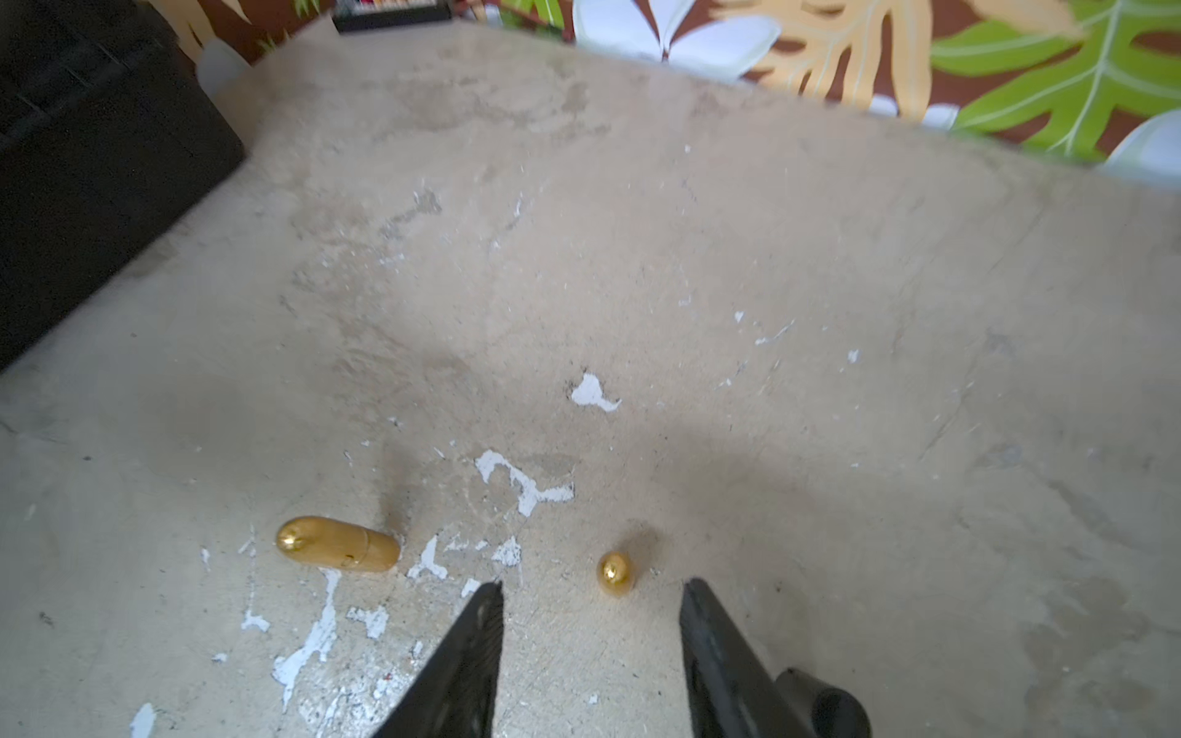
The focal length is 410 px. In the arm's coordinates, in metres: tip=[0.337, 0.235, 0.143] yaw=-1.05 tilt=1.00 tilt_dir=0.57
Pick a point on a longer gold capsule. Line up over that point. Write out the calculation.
Longer gold capsule: pixel (336, 542)
Going straight down, the gripper lands at: (611, 620)
Offset right in the image ≈ -0.118 m
Offset up in the image ≈ 0.026 m
Image right, in the arm's axes = (cos(yaw), sin(yaw)) = (cos(-1.05), sin(-1.05)) = (0.498, -0.867)
Image up, in the arm's axes = (-sin(yaw), cos(yaw)) = (0.867, 0.498)
Move = offset right * image right + offset up * image up = -0.118 * (0.498, -0.867) + 0.026 * (0.867, 0.498) = (-0.036, 0.115) m
Goal = tip + move = (0.337, 0.235) + (-0.036, 0.115) = (0.301, 0.350) m
Length of the move = sqrt((-0.036)^2 + 0.115^2) = 0.121 m
Lined up already (within 0.02 m)? 0.121 >= 0.02, so no
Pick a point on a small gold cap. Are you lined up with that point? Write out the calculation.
Small gold cap: pixel (616, 573)
Going straight down, the gripper lands at: (611, 620)
Offset right in the image ≈ 0.004 m
Offset up in the image ≈ 0.016 m
Image right, in the arm's axes = (cos(yaw), sin(yaw)) = (cos(-1.05), sin(-1.05)) = (0.498, -0.867)
Image up, in the arm's axes = (-sin(yaw), cos(yaw)) = (0.867, 0.498)
Move = offset right * image right + offset up * image up = 0.004 * (0.498, -0.867) + 0.016 * (0.867, 0.498) = (0.016, 0.004) m
Goal = tip + move = (0.337, 0.235) + (0.016, 0.004) = (0.353, 0.239) m
Length of the move = sqrt(0.016^2 + 0.004^2) = 0.016 m
Lined up (within 0.02 m)? 0.016 < 0.02, so yes
